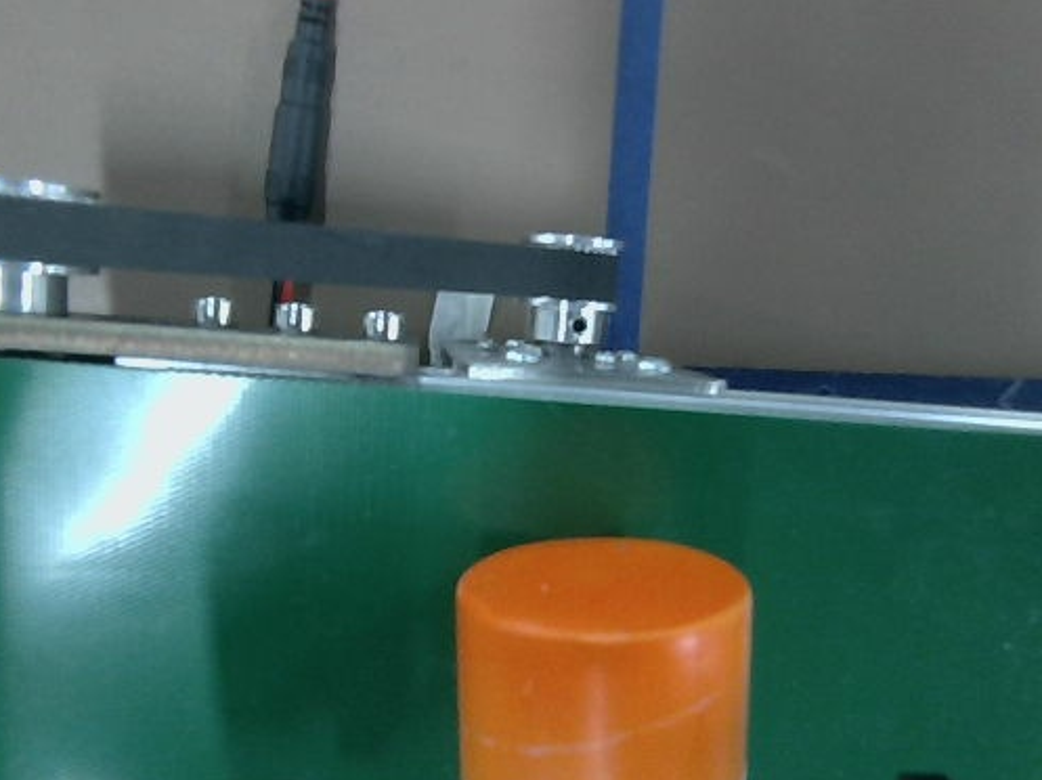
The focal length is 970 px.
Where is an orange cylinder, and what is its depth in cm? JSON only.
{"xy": [602, 648], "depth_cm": 13.0}
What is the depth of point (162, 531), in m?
0.163
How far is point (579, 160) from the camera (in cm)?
23.1
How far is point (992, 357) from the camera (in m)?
0.255
